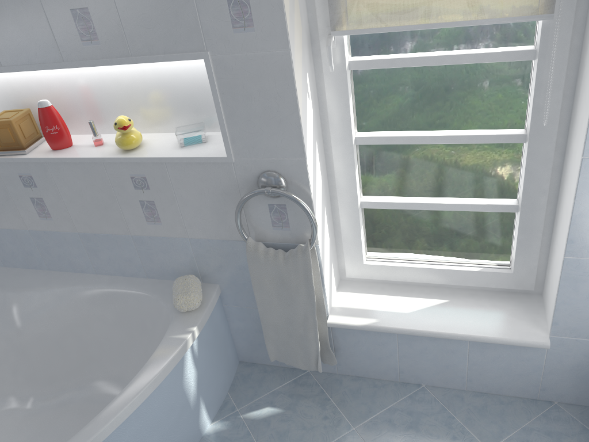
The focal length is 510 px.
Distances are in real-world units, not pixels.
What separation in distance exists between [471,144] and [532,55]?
312 mm

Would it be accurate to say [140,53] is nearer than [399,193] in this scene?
Yes

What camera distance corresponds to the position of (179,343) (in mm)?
1768

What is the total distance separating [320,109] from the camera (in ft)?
5.58

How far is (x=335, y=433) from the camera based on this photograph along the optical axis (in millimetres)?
1894

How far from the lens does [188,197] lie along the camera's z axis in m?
1.80

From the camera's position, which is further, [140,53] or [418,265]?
[418,265]

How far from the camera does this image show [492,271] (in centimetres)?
185

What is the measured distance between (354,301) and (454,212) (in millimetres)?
513

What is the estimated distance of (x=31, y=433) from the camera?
206 centimetres

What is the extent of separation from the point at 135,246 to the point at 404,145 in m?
1.10

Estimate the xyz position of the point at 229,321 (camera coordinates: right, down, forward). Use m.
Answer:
(-0.27, 0.42, 2.12)

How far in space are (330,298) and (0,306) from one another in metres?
1.41

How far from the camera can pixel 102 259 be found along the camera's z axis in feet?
6.95

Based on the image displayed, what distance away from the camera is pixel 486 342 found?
5.75 ft

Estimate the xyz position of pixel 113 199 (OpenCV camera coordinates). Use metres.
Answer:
(-0.68, -0.08, 1.91)

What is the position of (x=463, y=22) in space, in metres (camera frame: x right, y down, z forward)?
(0.46, -0.54, 1.40)

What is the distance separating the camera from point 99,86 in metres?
1.87

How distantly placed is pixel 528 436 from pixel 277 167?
1.28 m

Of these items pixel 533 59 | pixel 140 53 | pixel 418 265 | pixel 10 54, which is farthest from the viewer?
pixel 418 265

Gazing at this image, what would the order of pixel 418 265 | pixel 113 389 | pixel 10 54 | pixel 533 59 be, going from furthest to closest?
pixel 113 389 > pixel 418 265 > pixel 10 54 > pixel 533 59

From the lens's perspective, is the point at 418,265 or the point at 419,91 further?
the point at 418,265

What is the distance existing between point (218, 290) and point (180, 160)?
563mm
